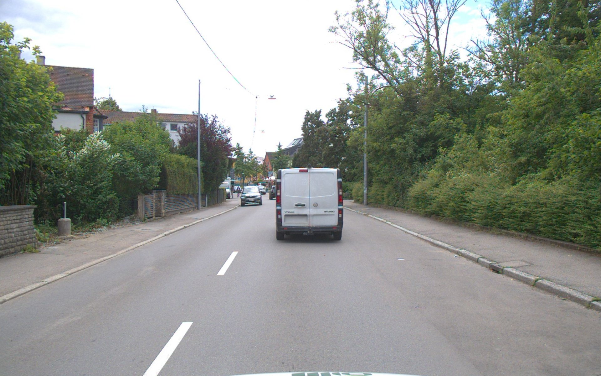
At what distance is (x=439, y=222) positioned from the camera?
1929cm

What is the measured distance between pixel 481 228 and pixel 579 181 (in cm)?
550

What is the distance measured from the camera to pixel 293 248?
1253 cm

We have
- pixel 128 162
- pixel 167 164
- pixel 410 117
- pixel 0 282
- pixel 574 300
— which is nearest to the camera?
pixel 574 300

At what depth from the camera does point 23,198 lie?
15.6m

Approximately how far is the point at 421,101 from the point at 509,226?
12514 mm

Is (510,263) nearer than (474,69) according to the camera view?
Yes

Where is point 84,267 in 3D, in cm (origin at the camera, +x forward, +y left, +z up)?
(1038, 454, -160)

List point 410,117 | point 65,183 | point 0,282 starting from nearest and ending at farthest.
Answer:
point 0,282 → point 65,183 → point 410,117

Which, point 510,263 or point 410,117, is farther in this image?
point 410,117

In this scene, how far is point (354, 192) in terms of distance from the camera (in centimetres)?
4380

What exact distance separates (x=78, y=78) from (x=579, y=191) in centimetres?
3814

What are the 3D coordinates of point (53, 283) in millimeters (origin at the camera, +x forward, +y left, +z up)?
(8582, 4272, -1589)

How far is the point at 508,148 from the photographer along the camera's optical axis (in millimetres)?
15099

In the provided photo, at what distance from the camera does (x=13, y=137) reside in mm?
14076

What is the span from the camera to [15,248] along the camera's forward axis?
10.8 meters

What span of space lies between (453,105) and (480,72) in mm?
3266

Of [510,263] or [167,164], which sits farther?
[167,164]

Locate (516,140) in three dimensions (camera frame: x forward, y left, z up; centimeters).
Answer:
(1506, -628, 125)

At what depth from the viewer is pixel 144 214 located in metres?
20.9

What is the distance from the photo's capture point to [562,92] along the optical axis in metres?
13.9

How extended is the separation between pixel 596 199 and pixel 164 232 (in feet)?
43.1

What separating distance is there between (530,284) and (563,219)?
3771mm
